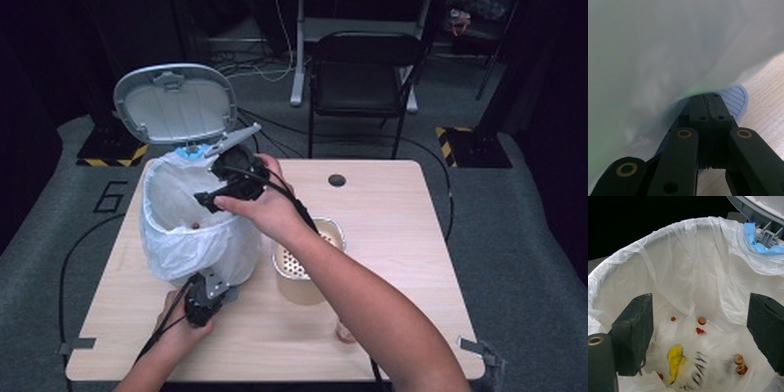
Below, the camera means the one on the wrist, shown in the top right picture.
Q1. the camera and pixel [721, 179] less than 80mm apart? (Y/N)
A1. N

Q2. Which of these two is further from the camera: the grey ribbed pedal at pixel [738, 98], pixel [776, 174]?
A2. the grey ribbed pedal at pixel [738, 98]

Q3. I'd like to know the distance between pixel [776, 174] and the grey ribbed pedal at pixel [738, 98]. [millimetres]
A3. approx. 60mm

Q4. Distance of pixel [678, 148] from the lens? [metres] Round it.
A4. approx. 0.06m

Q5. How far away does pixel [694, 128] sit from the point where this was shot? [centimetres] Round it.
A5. approx. 8cm

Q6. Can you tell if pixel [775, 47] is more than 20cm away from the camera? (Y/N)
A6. N

